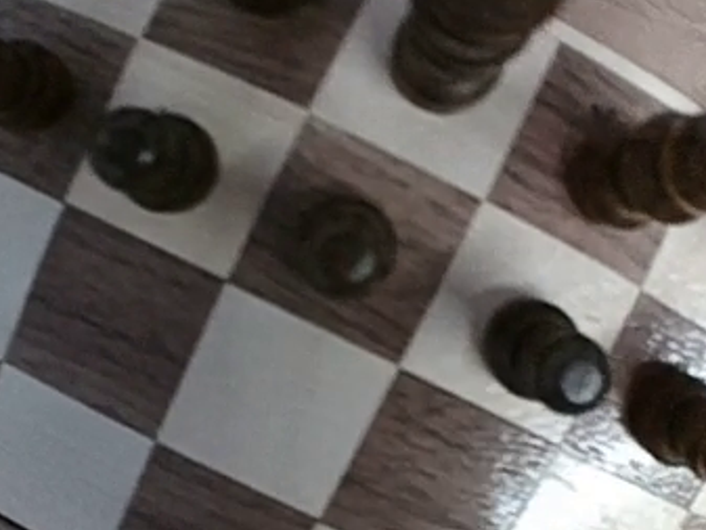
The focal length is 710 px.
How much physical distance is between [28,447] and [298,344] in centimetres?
5.2

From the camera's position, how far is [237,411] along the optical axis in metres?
0.112

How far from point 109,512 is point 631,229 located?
0.100m

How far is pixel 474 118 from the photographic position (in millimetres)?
110

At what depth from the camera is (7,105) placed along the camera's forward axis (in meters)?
0.096

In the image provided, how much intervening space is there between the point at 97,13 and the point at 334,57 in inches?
1.59

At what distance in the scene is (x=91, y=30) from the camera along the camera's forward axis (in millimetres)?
108

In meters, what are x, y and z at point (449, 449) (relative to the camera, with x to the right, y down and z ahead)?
(0.016, 0.030, 0.113)

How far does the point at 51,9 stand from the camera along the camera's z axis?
108 millimetres

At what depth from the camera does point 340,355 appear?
0.112 m

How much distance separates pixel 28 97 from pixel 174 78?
0.024 meters

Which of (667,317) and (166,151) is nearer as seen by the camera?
(166,151)

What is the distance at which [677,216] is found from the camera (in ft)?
0.280

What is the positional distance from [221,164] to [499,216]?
0.045 meters

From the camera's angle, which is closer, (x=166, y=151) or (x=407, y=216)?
(x=166, y=151)

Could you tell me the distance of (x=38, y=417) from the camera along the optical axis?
11.2cm

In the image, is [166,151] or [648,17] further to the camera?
[648,17]

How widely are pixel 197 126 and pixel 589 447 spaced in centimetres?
8.3

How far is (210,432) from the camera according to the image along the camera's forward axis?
0.112m

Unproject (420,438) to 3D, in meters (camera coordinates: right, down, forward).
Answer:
(0.011, 0.028, 0.113)

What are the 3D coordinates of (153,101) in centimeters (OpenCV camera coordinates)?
(-3.2, -2.7, 10.9)
